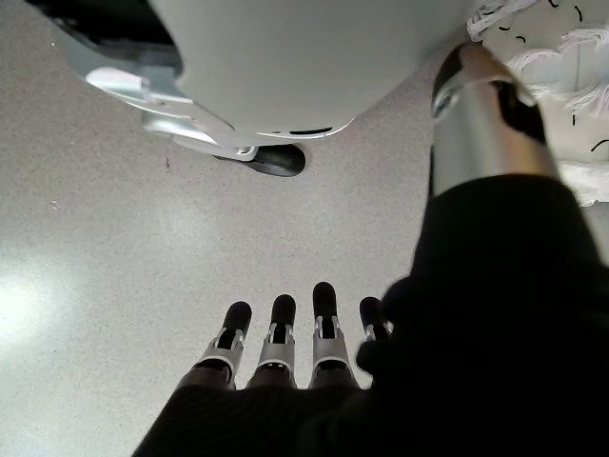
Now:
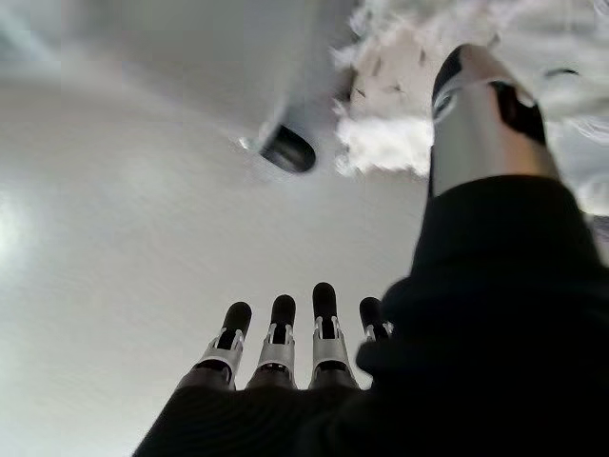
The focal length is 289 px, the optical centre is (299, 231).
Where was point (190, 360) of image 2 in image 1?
hidden
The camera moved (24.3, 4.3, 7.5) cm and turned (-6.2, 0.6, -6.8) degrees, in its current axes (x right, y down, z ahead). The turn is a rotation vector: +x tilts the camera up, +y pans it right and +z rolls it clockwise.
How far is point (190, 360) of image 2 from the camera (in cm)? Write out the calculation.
Same point in image 1: hidden, so can't triangulate
Depth ≈ 61.3 cm
